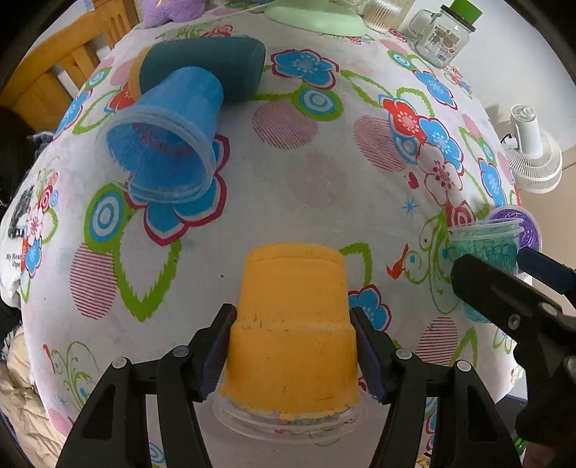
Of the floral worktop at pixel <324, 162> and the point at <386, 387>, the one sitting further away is the floral worktop at pixel <324, 162>.
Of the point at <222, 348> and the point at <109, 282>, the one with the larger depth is the point at <109, 282>.
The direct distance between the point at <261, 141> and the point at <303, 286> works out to 120 mm.
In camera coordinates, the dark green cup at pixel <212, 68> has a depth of 110 mm.
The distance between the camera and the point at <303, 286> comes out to 91 mm.
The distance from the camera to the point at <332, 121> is 166 mm.
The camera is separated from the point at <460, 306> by 159 mm.
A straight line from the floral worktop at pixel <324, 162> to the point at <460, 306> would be 181 mm long.
